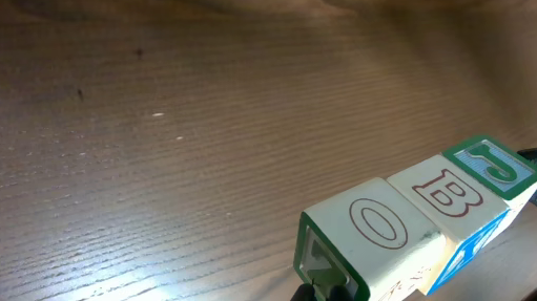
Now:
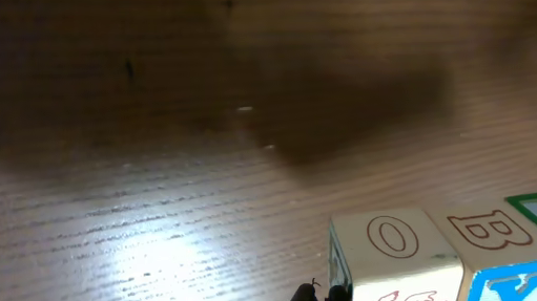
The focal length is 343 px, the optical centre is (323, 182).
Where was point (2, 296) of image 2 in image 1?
[3, 244]
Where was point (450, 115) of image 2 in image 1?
[311, 110]
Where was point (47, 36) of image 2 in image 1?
[28, 79]
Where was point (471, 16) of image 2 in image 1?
[310, 44]
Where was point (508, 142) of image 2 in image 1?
[364, 126]
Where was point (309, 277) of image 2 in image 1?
[224, 231]
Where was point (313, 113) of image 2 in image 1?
[207, 114]
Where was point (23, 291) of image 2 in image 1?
[17, 241]
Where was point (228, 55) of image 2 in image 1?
[142, 82]
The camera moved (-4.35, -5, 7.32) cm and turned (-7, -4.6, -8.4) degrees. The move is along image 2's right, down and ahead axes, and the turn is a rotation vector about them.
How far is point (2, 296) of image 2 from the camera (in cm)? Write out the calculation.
In image 1: (3, 244)
Lens distortion: small
Without the rotation = (3, 244) rotated by (7, 4.6, 8.4) degrees = (50, 157)
Disparity in y = 157 - 296 = -139 px
Pixels from centre = 157 - 182 = -25 px
Depth = (focal length · move down - pixels from centre · move ahead) / disparity = (343 · (-5) - (-25) · 7.32) / (-139) = (-1715 - (-183)) / (-139) = -1532 / (-139) = 11.0 cm
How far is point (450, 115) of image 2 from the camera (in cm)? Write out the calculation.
In image 1: (311, 110)
Lens distortion: small
Without the rotation = (311, 110) rotated by (7, 4.6, 8.4) degrees = (353, 66)
Disparity in x = 353 - 450 = -97 px
Pixels from centre = 353 - 323 = 30 px
Depth = (focal length · move right - pixels from centre · move ahead) / disparity = (343 · (-4.35) - 30 · 7.32) / (-97) = (-1492.05 - 219.6) / (-97) = -1711.65 / (-97) = 17.6 cm
